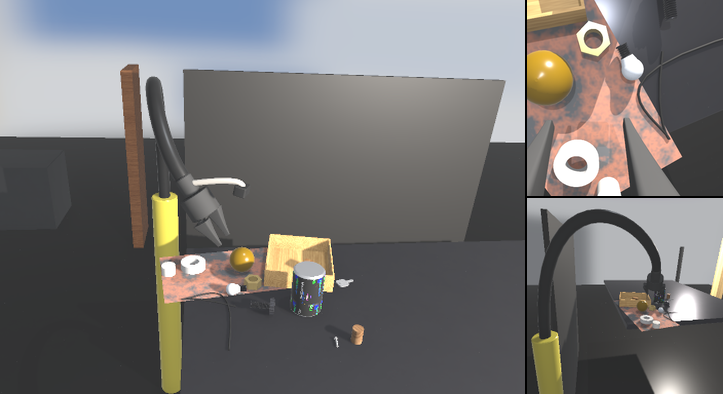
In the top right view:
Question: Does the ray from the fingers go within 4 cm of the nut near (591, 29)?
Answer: Yep.

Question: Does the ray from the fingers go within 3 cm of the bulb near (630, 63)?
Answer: Nope.

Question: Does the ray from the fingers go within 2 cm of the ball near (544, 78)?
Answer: Nope.

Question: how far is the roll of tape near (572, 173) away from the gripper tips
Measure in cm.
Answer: 15.2

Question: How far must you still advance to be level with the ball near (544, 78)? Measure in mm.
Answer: 59

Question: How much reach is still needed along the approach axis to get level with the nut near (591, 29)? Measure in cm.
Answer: 13.3

